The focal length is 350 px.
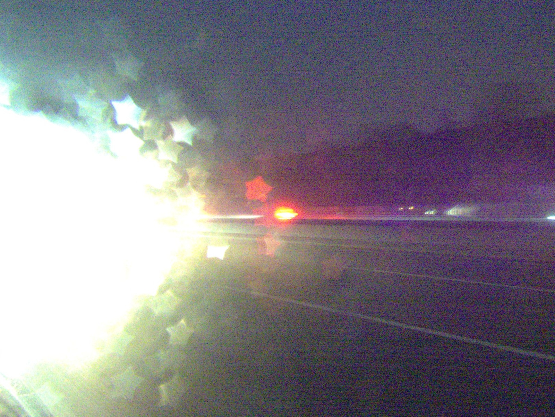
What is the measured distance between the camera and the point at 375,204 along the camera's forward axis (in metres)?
43.3

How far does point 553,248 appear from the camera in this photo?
34.0ft

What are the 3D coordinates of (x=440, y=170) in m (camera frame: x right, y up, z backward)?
(18.69, 4.28, -39.12)

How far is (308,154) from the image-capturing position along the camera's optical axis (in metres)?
61.8

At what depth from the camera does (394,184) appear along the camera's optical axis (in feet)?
142

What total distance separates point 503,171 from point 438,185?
253 inches

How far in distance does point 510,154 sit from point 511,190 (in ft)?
17.4

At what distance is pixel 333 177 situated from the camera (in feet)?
173

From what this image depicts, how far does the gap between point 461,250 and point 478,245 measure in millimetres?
569

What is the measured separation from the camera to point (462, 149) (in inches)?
1733

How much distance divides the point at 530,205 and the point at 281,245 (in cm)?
2551

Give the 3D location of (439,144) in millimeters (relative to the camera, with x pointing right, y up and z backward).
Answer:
(21712, 8329, -45728)

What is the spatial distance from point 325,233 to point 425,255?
4909 mm

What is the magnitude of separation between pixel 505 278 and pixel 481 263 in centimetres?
239

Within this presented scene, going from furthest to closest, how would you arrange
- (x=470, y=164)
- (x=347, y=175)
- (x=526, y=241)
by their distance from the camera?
(x=347, y=175), (x=470, y=164), (x=526, y=241)

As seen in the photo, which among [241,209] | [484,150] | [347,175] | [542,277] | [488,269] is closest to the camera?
[542,277]

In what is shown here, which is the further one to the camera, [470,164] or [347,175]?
[347,175]

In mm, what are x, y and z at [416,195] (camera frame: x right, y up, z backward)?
(16708, 1567, -41016)

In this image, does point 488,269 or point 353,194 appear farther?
point 353,194

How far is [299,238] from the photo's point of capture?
1724cm

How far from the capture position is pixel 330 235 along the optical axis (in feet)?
52.5

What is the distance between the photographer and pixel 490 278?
25.5 ft

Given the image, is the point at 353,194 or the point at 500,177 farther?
the point at 353,194
